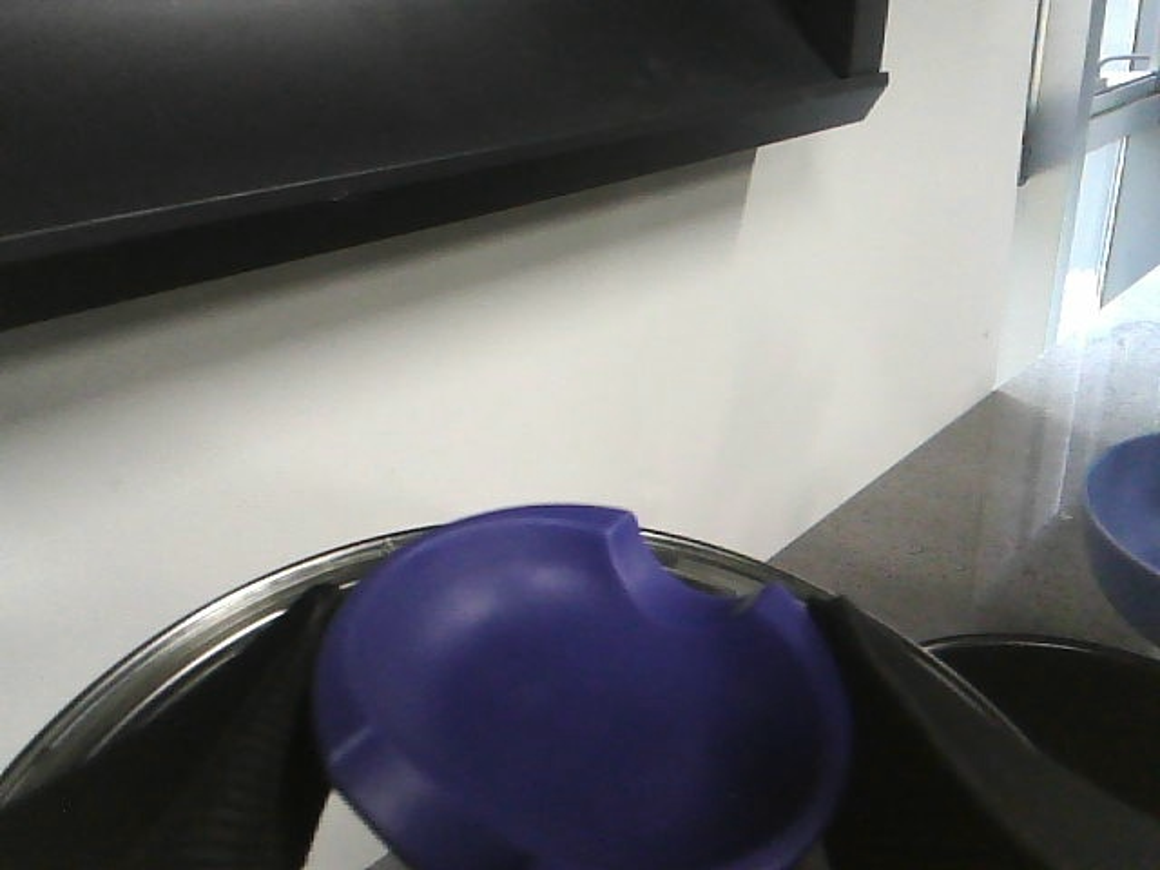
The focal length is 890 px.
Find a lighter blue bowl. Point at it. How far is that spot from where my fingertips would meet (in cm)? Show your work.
Where the fingertips would meet: pixel (577, 653), depth ≈ 11.6 cm
Lighter blue bowl: pixel (1121, 493), depth ≈ 45.4 cm
Forward = object depth − fingertip depth = 45.4 − 11.6 = 33.8 cm
Right of the fingertips ≈ 27.2 cm
Down from the fingertips ≈ 1.5 cm
Total distance = √(forward² + right² + down²) = √(33.8² + 27.2² + 1.5²) = 43.4 cm
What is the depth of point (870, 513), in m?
0.672
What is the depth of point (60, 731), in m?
0.140
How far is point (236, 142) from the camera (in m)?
0.246
